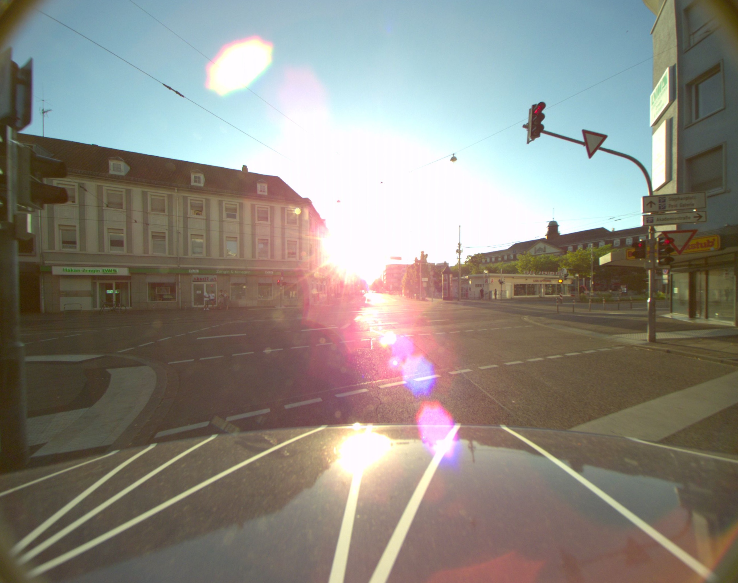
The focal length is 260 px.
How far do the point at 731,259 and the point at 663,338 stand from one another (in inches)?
240

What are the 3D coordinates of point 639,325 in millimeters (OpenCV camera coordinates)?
(11459, 1315, 11025)

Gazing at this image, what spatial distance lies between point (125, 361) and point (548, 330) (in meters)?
14.4

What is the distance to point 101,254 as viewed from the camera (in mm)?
21637

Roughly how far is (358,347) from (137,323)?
13.4 meters

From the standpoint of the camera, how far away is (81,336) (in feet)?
33.2

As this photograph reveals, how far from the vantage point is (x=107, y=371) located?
579cm

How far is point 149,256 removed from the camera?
2295 cm

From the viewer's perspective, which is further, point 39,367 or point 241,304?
point 241,304

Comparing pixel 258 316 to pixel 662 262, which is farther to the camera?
pixel 258 316

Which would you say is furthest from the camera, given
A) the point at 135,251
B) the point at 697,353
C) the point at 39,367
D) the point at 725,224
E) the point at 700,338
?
the point at 135,251

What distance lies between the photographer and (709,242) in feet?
27.9

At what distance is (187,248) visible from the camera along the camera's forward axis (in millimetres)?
24160

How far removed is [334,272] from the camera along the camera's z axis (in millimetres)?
48634

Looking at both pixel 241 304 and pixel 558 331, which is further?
pixel 241 304

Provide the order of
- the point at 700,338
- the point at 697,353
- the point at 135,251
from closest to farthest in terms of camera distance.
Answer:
the point at 697,353
the point at 700,338
the point at 135,251

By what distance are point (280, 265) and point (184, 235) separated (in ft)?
28.9

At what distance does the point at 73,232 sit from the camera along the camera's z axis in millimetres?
21170

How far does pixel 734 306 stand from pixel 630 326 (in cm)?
274

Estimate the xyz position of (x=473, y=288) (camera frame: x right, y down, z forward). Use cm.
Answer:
(1725, -92, 4328)

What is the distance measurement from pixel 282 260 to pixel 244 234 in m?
4.41

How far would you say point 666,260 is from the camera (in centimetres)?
1091

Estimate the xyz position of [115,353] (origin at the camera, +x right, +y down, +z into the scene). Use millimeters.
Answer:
(-7358, 1713, 7480)
